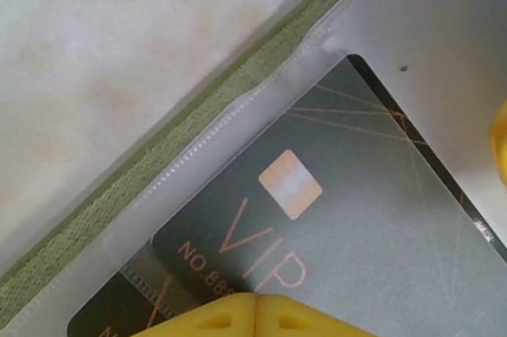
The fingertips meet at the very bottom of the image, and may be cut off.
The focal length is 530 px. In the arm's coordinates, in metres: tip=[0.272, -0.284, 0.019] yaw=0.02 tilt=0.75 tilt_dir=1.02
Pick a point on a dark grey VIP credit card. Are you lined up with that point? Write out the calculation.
Dark grey VIP credit card: at (367, 220)
Where the gripper would land if lowered vertically: (234, 315)
Error right in the picture ≈ 0.023 m
Error up in the picture ≈ 0.018 m
Picture right, in the arm's axes = (cos(yaw), sin(yaw)) = (cos(0.02), sin(0.02)) = (1.000, 0.020)
Picture up, in the arm's axes = (-sin(yaw), cos(yaw)) = (-0.020, 1.000)
Move = error right · picture right + error up · picture up = 0.023 · (1.000, 0.020) + 0.018 · (-0.020, 1.000) = (0.023, 0.018) m
New position = tip + move = (0.272, -0.284) + (0.023, 0.018) = (0.295, -0.266) m
Distance to move = √(0.023² + 0.018²) = 0.029 m
Lined up (within 0.02 m)? 0.029 ≥ 0.02, so no
